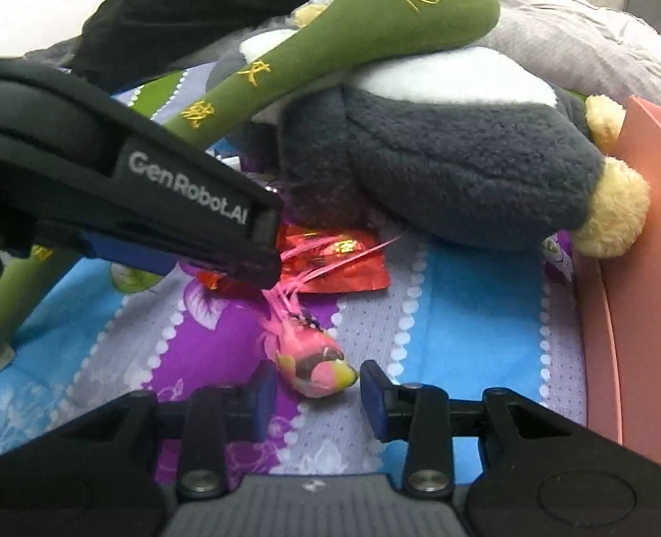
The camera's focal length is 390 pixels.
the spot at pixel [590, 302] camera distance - 18.7 centimeters
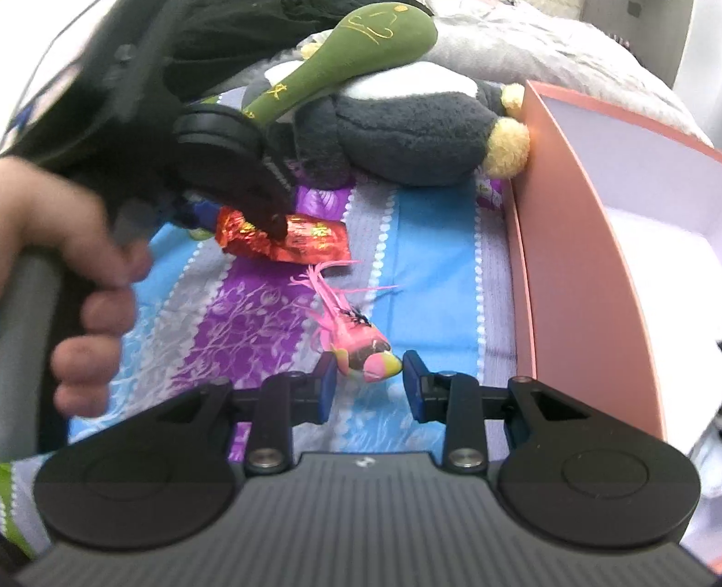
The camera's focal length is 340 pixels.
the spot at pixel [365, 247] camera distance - 27.3 centimeters
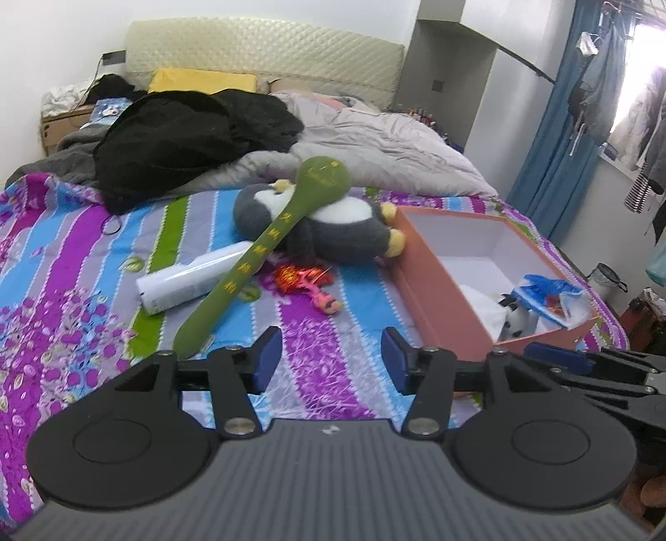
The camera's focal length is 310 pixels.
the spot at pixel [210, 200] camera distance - 64.6 centimeters
